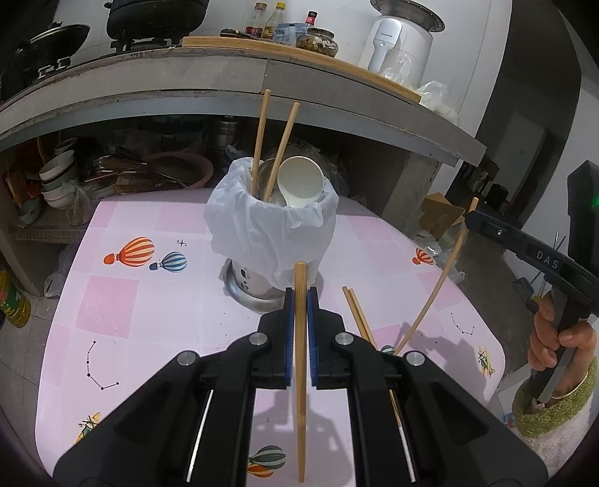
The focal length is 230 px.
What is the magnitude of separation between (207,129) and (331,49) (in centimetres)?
50.6

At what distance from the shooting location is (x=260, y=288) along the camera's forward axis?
288mm

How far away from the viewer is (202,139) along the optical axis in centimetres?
72.4

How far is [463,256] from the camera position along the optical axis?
1.59 metres

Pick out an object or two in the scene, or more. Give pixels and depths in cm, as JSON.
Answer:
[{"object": "white plastic bag", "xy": [262, 236], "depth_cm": 21.4}, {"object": "white spoon", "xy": [301, 181], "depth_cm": 26.3}, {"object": "pink table", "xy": [157, 299], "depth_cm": 26.5}, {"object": "metal holder", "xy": [244, 299], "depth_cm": 30.2}]

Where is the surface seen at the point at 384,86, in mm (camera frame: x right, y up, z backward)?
(146, 266, -321)

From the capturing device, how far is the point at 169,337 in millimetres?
234

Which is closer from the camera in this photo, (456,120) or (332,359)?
(332,359)

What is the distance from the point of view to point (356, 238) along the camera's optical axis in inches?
18.82

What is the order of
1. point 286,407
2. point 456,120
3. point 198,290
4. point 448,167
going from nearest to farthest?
point 286,407
point 198,290
point 456,120
point 448,167

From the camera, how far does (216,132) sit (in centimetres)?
71.2

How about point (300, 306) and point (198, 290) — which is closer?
point (300, 306)

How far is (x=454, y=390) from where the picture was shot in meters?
0.05

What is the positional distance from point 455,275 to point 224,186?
1.47 meters

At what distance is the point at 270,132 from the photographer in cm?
72.6

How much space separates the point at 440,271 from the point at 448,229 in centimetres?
93.0

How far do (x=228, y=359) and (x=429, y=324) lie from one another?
1.293ft

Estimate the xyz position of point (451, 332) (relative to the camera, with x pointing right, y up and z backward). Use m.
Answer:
(0.283, -0.178, -0.340)
